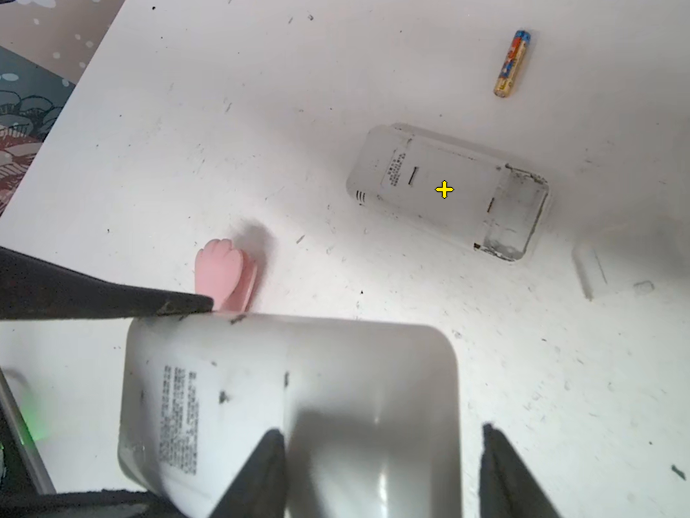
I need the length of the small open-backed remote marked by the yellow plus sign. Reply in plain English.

I'd guess 5.0 inches.

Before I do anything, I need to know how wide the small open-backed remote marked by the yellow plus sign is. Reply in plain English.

Close to 2.2 inches.

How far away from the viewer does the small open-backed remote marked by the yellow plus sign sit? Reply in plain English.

Estimated at 10.6 inches.

